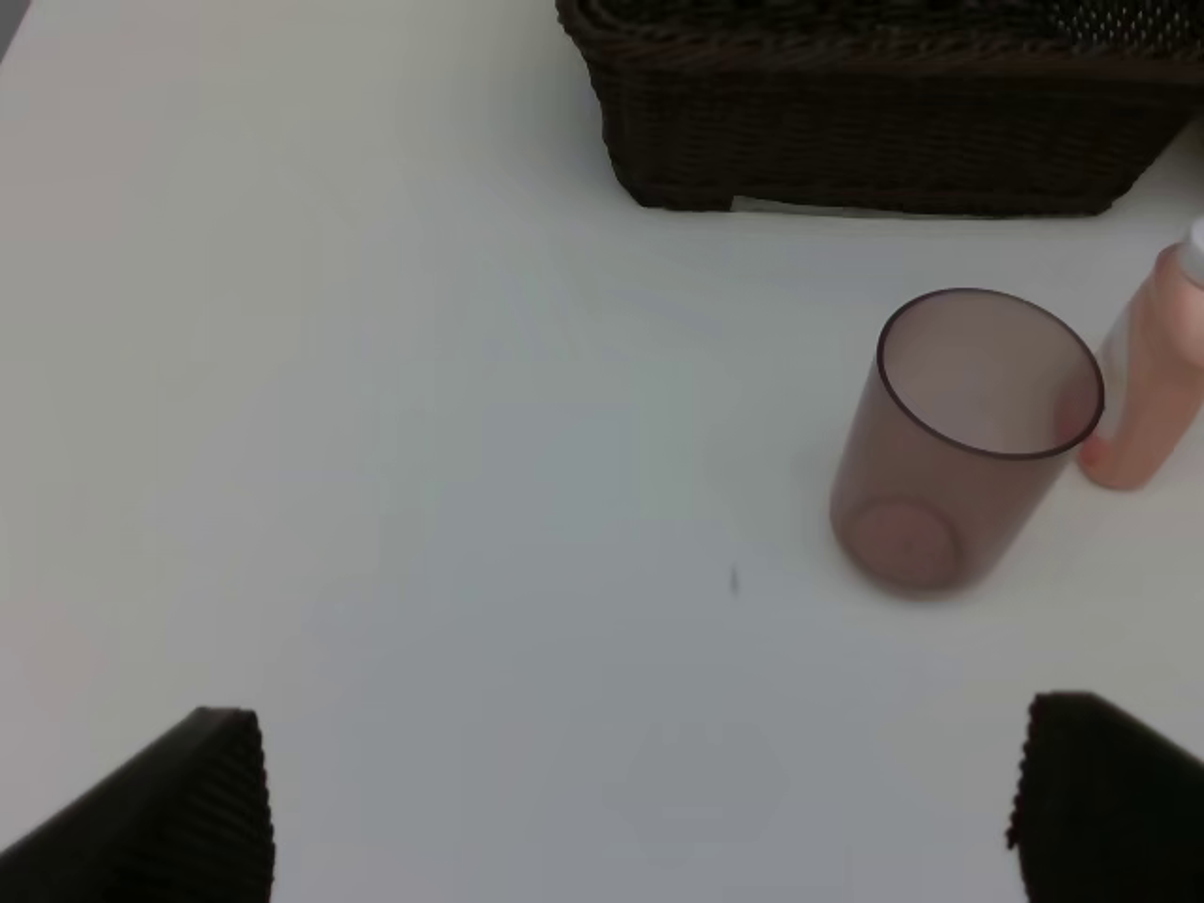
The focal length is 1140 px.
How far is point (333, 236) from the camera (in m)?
0.545
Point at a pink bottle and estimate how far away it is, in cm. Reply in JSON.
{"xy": [1152, 356], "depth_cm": 42.5}
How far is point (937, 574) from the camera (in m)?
0.417
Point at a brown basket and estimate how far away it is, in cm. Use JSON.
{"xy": [988, 108], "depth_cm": 49.0}
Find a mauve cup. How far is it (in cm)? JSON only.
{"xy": [984, 390], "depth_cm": 41.1}
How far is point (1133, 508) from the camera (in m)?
0.467
